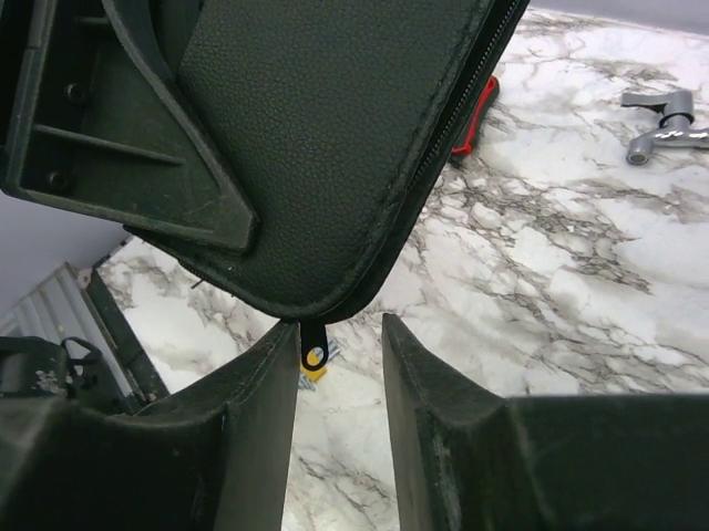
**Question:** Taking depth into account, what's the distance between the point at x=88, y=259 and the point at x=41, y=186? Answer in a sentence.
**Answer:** It's about 23.4 in.

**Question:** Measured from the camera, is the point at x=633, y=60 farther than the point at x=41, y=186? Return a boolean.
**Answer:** true

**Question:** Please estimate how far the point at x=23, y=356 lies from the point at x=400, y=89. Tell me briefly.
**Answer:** 16.0 in or so.

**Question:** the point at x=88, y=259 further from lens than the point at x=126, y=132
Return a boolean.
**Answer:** true

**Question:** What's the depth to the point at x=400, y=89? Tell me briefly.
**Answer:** Maybe 4.9 in.

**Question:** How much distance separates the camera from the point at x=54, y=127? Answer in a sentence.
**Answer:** The camera is 5.5 in from the point at x=54, y=127.

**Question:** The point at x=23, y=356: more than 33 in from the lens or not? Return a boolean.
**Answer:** false

